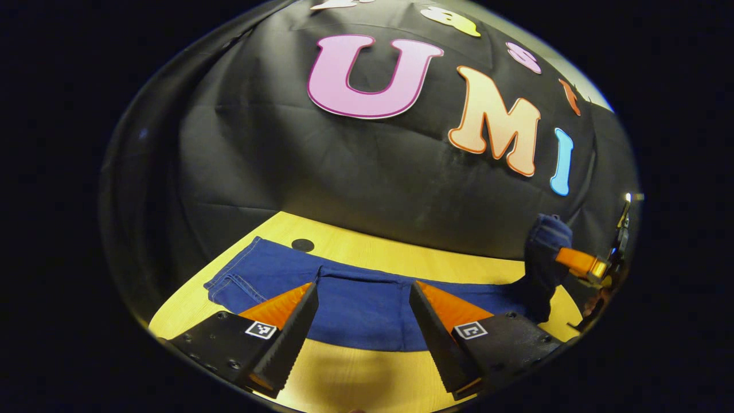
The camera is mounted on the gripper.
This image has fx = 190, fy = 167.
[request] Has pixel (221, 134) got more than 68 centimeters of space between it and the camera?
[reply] no
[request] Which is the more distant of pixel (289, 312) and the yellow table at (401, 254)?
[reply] yellow table at (401, 254)
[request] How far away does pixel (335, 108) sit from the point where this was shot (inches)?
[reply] 14
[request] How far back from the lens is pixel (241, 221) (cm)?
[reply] 49
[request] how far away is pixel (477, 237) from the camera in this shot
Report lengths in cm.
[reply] 48
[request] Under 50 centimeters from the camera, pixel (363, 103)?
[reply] yes
